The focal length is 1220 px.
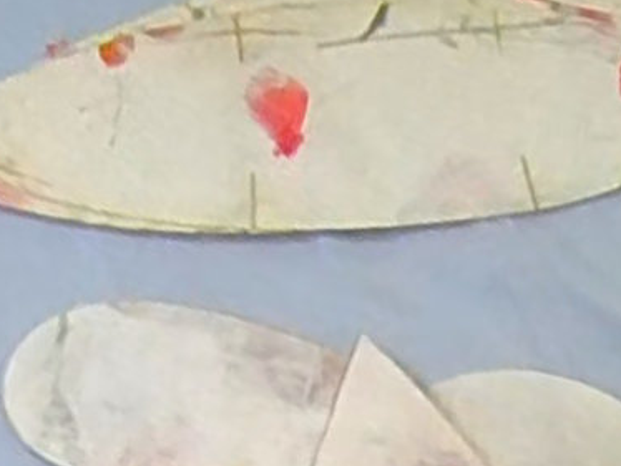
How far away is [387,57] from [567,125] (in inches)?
2.46

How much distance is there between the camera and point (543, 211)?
0.375 meters

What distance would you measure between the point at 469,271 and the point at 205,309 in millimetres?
79

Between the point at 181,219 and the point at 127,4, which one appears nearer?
the point at 181,219

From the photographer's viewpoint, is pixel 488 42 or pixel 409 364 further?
pixel 488 42

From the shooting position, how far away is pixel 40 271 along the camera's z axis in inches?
14.30

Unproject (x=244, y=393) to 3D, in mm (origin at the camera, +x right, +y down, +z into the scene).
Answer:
(-18, 45, 345)

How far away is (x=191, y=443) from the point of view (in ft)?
1.100

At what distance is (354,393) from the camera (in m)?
0.344

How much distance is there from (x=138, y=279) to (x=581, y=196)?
13.9 cm

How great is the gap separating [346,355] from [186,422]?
4.9 cm

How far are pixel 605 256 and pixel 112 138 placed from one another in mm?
155

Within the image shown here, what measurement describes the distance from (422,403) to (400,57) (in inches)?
4.82

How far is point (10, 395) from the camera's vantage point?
1.128ft

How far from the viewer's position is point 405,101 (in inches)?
15.28

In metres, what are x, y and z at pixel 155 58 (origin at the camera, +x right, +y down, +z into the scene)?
(-0.050, -0.056, 0.397)

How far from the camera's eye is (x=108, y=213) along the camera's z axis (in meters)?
0.371

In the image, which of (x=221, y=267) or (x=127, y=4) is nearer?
(x=221, y=267)

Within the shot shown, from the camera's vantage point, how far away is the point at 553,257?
1.207 feet

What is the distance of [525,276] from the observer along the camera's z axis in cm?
36.4

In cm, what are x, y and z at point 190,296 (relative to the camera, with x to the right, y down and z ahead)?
(-3.5, 1.9, 36.0)
